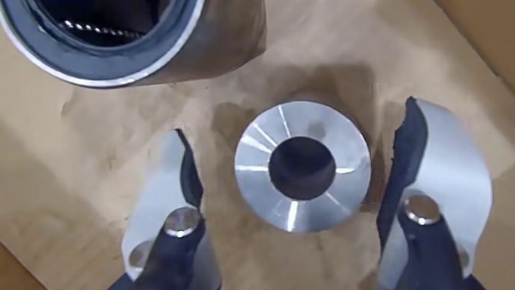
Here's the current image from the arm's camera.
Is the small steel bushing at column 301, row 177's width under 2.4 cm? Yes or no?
no
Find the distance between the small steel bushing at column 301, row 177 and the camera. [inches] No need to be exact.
about 4 in
